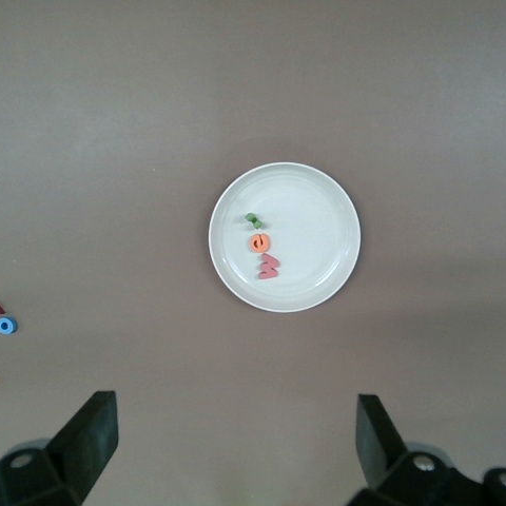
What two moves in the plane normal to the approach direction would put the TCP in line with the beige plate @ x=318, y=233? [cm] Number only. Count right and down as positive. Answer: (8.4, -4.3)
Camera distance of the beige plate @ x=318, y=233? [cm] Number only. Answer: 55.0
